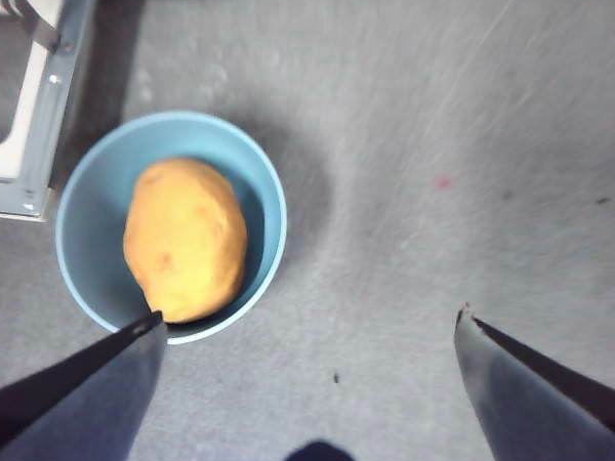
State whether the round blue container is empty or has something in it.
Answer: It has something in it.
Give the depth of the potato located at (186,239) relative to the camera. (in centimetres) Round it. Reply in plain English.
Answer: Along the camera's viewing axis, the potato located at (186,239) is 23 cm out.
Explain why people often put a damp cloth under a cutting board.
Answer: It keeps the board from sliding around while they chop.
Are the camera and the bowl located at (90,228) more than 10 cm apart? (yes/no)
Answer: Yes
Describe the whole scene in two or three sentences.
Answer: A round blue container holding a lumpy orange-tan, potato-like object stands on a worn grey surface with a few small marks. Part of a metal and white object is visible in the upper left corner. Two dark gripper fingers reach in from the lower left and lower right.
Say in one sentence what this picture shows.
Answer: A lumpy orange-tan object that looks like a potato sits in a round blue container on a grey surface, with gripper fingers at the bottom edge.
The surface at (110,88) — depth in centimetres? Round it. Reply in plain English.
Answer: The surface at (110,88) lies at roughly 32 cm from the camera.
Please report the distance between the lens and the surface at (554,156). (in centimetres) Round it. Reply in plain English.
Answer: The surface at (554,156) sits 28 cm from the camera.
